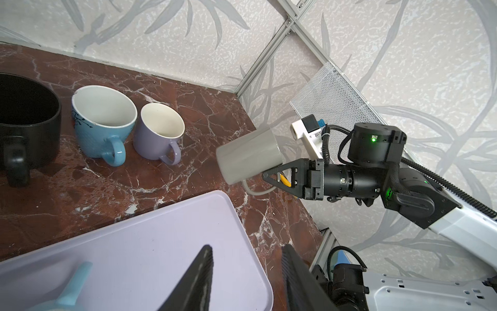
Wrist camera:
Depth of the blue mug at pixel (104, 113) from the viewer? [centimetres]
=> 30.7 centimeters
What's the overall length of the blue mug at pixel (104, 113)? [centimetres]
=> 11.9 centimeters
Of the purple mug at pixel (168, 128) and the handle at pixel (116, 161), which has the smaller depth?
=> the handle
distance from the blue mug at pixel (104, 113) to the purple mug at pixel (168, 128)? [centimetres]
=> 11.8 centimeters
